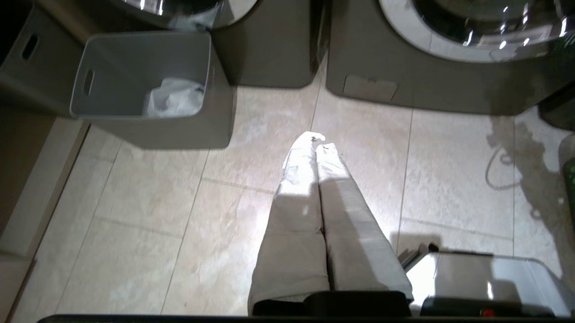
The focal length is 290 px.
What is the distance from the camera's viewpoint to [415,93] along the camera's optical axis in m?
0.933

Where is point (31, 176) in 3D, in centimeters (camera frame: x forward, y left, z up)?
(107.3, 93.1, -3.9)

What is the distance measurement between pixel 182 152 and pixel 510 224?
3.608 ft

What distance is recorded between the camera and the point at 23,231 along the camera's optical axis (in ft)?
3.331

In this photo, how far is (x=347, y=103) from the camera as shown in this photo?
1060mm

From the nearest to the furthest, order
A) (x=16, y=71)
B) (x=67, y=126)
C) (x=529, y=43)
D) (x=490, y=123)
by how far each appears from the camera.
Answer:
(x=529, y=43), (x=16, y=71), (x=490, y=123), (x=67, y=126)

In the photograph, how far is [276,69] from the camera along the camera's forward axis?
976 mm

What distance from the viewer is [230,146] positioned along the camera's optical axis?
105.3 cm

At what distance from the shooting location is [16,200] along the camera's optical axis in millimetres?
1050

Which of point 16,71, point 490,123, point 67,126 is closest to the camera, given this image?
point 16,71

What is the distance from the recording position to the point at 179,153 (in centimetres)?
106.0

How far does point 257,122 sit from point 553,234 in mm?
999

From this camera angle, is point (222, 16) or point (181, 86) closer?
point (222, 16)

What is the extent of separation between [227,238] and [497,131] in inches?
38.20

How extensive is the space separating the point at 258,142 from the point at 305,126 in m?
0.176

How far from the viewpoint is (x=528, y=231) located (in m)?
0.888

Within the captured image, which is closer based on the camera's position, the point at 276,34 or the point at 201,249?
the point at 276,34

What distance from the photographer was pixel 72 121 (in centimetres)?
112.3

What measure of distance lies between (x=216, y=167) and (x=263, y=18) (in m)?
0.511

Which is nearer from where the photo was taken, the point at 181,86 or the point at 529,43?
the point at 529,43

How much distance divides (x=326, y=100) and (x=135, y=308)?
93.7 centimetres

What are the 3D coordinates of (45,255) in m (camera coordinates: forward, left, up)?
(1.014, 0.830, -0.311)

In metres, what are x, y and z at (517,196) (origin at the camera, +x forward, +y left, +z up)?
(0.920, -0.729, -0.099)
